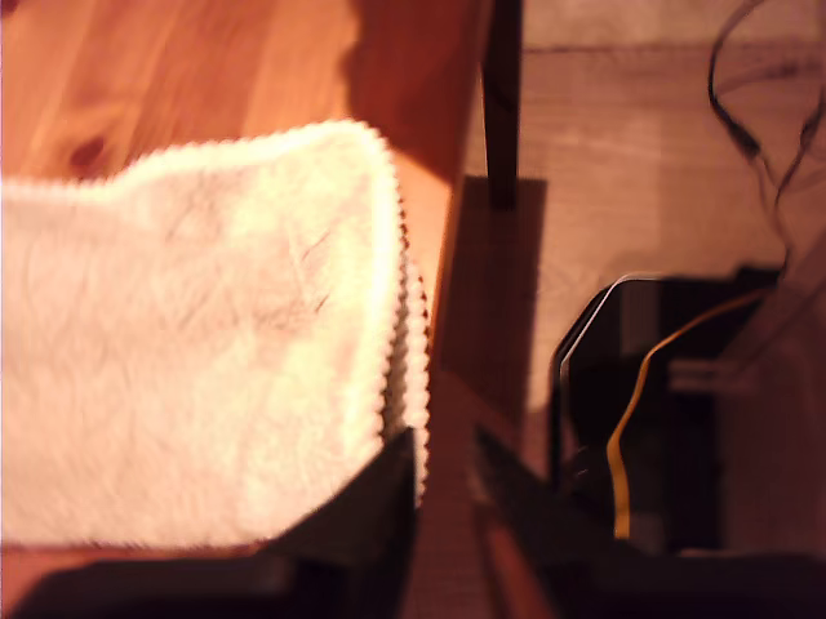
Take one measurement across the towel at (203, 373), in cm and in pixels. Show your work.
Physical span ≈ 14.5 cm
Edge pixels: (203, 145), (203, 546)
Apparent span = 546 − 145 = 401 px
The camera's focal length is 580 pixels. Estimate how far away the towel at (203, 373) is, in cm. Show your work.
Distance from the camera = focal length × physical span / apparent span = 580 × 14.5 / 401 = 21.0 cm
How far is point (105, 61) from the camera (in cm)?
25.9
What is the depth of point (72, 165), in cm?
24.5
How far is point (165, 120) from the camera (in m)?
0.24
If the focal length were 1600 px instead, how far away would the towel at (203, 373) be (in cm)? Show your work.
Distance from the camera = focal length × physical span / apparent span = 1600 × 14.5 / 401 = 57.9 cm
